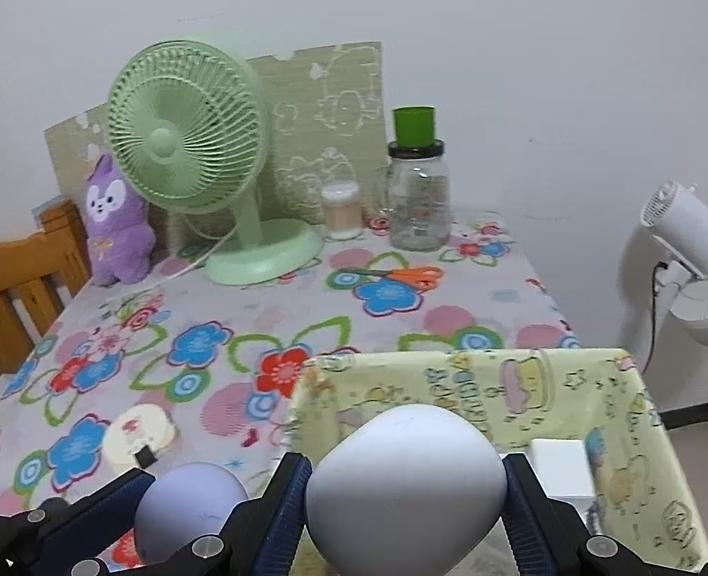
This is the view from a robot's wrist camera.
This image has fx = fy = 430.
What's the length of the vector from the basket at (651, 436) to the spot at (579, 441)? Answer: 7.6 cm
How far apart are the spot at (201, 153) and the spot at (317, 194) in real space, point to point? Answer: 27.5 cm
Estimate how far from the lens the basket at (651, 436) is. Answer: 16.9 cm
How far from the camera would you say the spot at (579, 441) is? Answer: 24.0 cm
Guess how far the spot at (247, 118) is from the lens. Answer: 41.6 cm
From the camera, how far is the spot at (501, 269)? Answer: 50.3 cm
